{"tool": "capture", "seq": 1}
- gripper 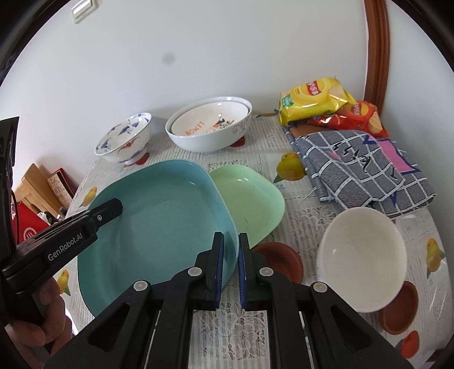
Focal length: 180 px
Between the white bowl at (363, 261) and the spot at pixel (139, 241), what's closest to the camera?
The spot at pixel (139, 241).
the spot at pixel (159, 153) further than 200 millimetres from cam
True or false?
True.
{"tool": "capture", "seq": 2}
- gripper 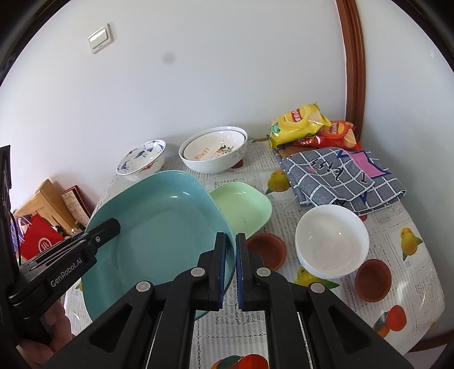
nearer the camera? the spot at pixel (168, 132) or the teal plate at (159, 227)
The teal plate at (159, 227).
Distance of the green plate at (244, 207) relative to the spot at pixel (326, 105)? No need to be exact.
496 millimetres.
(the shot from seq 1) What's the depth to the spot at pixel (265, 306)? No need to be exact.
64 millimetres.
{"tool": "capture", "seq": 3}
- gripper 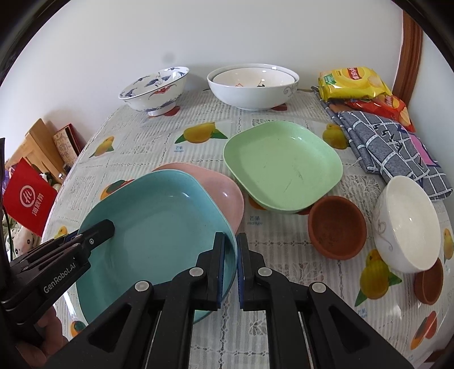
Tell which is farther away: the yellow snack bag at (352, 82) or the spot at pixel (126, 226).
The yellow snack bag at (352, 82).
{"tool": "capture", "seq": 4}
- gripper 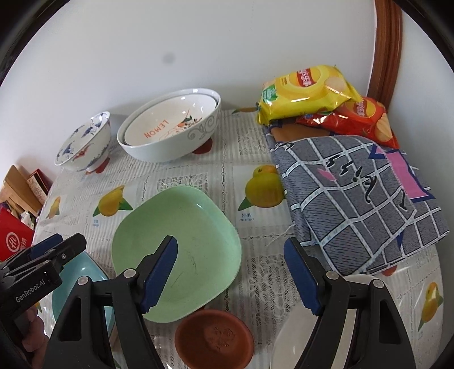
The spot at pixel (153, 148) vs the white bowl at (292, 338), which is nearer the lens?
The white bowl at (292, 338).
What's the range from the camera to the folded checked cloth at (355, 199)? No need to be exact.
167 millimetres.
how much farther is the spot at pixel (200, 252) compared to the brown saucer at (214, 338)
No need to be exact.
64 millimetres.
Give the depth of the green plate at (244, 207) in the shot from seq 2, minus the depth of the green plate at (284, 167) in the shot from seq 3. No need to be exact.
131 millimetres.
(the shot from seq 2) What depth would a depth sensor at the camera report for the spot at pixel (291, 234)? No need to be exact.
300 millimetres.
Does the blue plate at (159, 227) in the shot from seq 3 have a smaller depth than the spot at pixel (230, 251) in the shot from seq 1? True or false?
False.
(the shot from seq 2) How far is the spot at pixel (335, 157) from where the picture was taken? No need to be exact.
352 millimetres.
